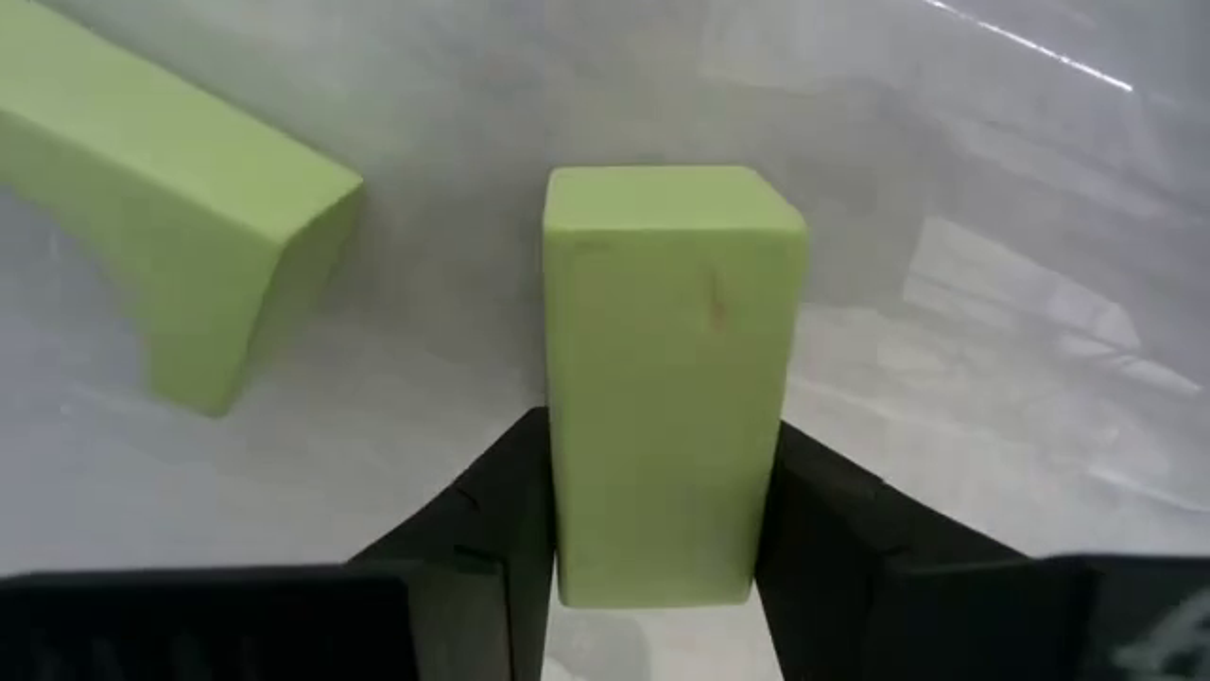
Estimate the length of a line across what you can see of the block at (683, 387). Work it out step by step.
Physical size ≈ 3.0 cm
Edges: (549, 387), (785, 387)
Size in the image = 785 - 549 = 236 px
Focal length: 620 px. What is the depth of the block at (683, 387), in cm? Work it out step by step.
Distance = focal length * physical size / size in the image = 620 * 3.0 / 236 = 7.9 cm
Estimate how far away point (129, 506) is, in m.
0.131
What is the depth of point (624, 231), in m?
0.070
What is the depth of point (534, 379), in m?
0.116
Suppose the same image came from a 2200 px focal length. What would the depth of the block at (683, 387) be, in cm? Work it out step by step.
Distance = focal length * physical size / size in the image = 2200 * 3.0 / 236 = 28.0 cm
